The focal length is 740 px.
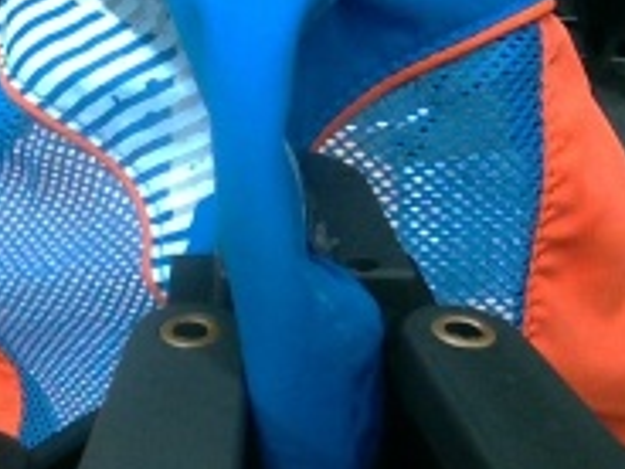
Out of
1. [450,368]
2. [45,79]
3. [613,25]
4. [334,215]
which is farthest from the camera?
[613,25]

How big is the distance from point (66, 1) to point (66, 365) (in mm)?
65

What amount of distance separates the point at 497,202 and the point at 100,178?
6.7 cm

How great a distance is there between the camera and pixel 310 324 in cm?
7.0

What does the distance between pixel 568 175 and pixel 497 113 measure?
15 mm

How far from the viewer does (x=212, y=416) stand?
6.3 centimetres

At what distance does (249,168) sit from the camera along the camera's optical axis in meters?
0.07

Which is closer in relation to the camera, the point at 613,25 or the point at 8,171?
the point at 8,171

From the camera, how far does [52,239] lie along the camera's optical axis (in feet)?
0.42

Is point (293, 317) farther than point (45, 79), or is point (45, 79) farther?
point (45, 79)

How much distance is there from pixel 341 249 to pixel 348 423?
0.03 m

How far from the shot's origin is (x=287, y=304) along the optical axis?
0.07 metres

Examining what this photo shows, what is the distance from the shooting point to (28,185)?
129 millimetres

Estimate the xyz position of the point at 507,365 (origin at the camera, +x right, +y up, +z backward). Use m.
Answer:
(0.017, -0.012, -0.070)

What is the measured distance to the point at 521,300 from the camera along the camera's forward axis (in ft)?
0.42

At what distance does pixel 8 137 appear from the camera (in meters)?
0.13

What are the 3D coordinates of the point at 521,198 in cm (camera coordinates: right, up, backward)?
(3.3, 0.6, -12.6)

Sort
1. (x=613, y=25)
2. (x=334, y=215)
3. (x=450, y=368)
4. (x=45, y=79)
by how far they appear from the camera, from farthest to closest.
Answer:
(x=613, y=25), (x=45, y=79), (x=334, y=215), (x=450, y=368)

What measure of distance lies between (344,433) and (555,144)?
7.4 cm

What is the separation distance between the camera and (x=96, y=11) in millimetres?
120

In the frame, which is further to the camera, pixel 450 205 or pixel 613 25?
pixel 613 25

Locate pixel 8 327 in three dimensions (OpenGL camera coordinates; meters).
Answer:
(-0.056, -0.017, -0.132)

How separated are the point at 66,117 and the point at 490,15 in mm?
74
